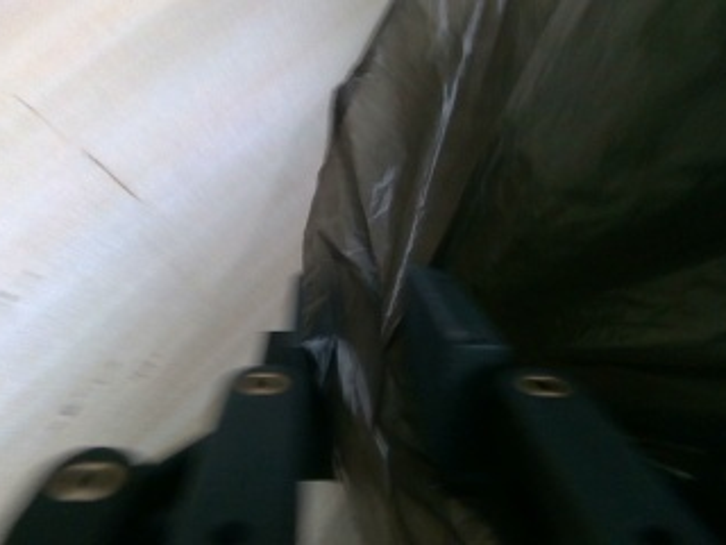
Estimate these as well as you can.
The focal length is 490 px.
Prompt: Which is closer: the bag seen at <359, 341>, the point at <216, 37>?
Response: bag seen at <359, 341>

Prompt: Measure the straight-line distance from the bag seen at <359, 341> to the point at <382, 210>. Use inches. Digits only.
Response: 1.7

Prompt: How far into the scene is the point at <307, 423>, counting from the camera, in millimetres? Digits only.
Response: 66

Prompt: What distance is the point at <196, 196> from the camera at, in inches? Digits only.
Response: 5.7

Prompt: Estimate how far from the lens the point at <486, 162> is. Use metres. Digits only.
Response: 0.159

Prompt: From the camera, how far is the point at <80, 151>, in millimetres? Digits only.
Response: 139

